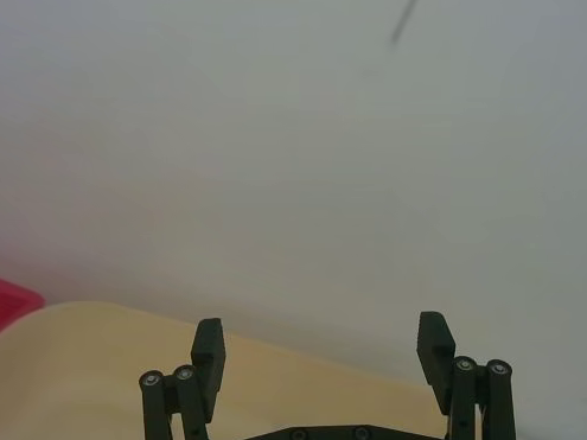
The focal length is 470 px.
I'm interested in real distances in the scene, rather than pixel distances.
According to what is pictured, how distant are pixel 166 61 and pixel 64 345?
0.222 meters

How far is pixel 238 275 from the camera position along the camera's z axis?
39.1 centimetres

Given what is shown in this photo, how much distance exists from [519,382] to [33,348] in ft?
1.222

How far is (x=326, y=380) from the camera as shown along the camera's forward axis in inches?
12.64

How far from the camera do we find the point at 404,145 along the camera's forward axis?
1.058 ft

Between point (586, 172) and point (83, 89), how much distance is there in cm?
36.2

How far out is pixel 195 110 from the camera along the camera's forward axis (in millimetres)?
345

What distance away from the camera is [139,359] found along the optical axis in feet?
1.136

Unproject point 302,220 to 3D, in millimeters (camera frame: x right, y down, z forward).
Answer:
(7, 0, 364)

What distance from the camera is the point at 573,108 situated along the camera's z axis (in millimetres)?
290

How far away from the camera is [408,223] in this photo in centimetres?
34.7

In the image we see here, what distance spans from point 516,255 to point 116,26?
1.087 feet

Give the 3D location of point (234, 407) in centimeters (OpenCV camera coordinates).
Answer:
(-4.4, 13.9, 34.3)

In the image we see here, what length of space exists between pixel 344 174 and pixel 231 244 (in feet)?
0.364

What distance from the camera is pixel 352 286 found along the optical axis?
1.234 feet

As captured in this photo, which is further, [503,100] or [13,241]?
[13,241]

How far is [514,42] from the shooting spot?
0.282m

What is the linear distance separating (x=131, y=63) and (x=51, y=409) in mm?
254

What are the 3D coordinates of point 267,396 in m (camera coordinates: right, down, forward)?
(-0.019, 0.127, 0.334)
